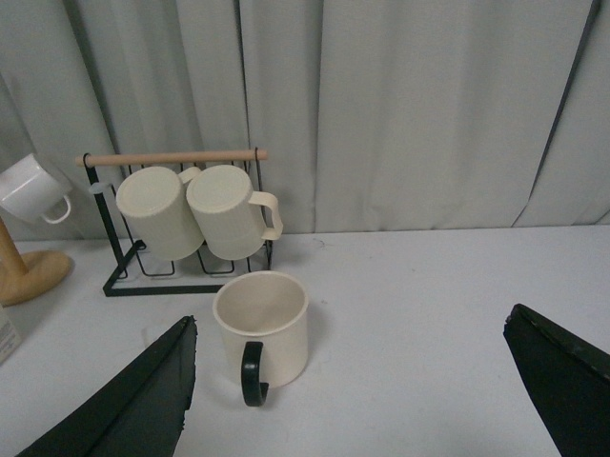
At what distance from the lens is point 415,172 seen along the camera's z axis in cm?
57.7

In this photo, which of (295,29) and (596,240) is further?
(596,240)

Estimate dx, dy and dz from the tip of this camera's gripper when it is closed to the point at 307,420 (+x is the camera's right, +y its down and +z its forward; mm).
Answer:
(-6, 155, 258)

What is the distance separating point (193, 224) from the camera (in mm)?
463

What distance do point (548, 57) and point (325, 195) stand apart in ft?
1.128

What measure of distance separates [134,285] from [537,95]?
2.003ft

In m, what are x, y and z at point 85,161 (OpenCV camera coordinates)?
(-0.283, -0.092, 0.484)

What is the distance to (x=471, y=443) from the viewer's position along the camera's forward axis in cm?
33.5

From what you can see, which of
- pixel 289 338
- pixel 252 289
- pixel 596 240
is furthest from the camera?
pixel 596 240

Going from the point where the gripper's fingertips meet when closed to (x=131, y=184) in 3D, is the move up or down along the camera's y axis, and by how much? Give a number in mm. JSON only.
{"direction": "up", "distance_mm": 79}

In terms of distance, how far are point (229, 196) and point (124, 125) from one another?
0.230 meters

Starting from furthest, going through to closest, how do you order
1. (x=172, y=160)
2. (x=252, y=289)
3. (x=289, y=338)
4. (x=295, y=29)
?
(x=172, y=160)
(x=295, y=29)
(x=252, y=289)
(x=289, y=338)

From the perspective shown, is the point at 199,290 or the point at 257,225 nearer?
the point at 257,225

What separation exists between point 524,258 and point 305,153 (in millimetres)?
368

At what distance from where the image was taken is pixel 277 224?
46.5 cm

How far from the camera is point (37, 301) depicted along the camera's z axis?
0.518m

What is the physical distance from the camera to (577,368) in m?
0.075

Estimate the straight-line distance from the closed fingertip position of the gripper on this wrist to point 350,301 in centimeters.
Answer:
40.8

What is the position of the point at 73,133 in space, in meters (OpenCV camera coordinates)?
(-0.321, -0.138, 0.522)

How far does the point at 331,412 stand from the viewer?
0.364m

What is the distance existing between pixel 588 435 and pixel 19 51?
621mm

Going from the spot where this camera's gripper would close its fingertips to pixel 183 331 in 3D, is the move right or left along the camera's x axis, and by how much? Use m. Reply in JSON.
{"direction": "left", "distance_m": 0.037}

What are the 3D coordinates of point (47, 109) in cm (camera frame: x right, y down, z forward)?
(-34.5, -16.6, 50.2)

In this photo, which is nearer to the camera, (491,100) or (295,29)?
(295,29)

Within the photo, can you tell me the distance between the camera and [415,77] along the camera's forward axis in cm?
49.2

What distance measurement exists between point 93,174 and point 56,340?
21.2 cm

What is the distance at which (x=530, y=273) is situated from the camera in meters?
0.542
